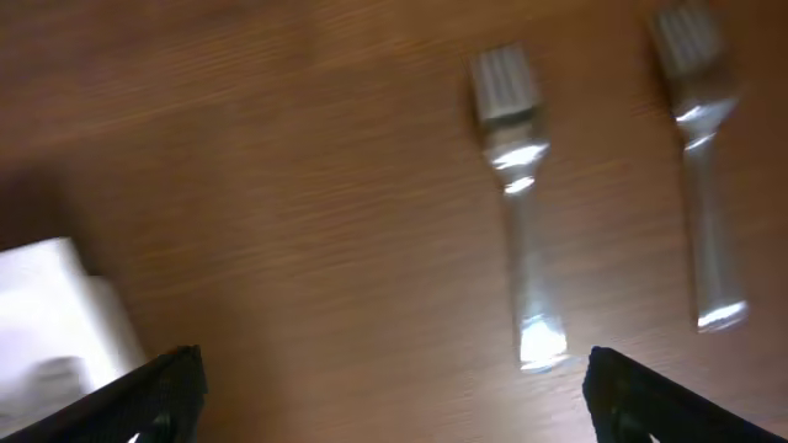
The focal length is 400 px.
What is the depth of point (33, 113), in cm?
21.2
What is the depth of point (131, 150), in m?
0.216
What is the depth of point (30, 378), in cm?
23.2
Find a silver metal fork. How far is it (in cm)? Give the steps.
Location: (507, 96)
Endpoints: (499, 48), (553, 366)
Apparent span = sqrt((553 - 499)^2 + (366 - 48)^2) = 323 px
Physical span: about 18.7 cm
Distance from the camera = focal length * physical span / apparent span = 400 * 18.7 / 323 = 23.2 cm
